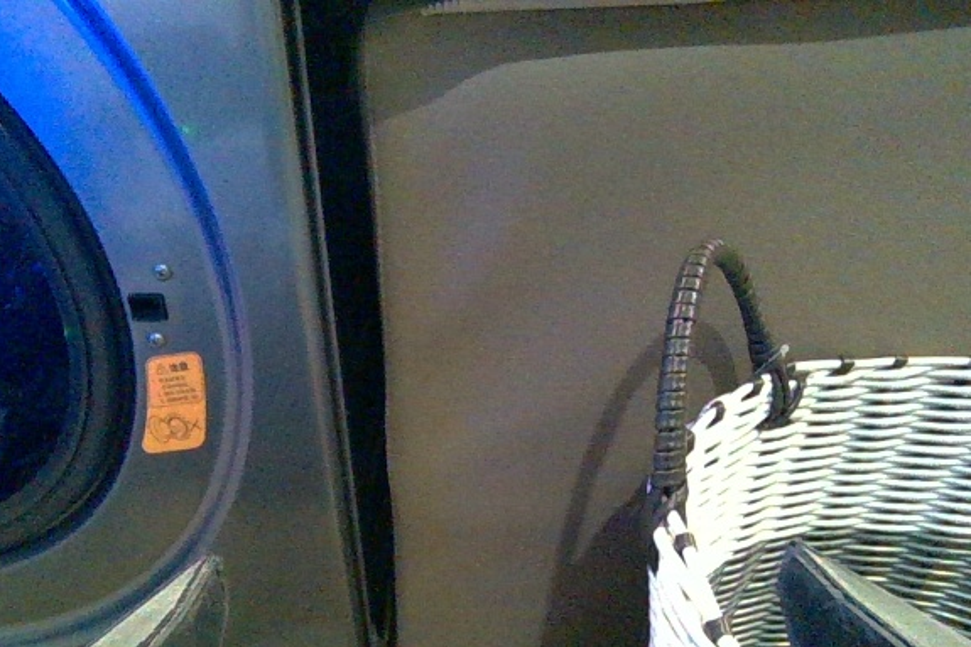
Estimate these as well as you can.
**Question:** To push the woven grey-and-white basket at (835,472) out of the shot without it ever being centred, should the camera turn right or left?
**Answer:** left

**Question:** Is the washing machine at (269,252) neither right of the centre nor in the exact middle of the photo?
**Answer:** yes

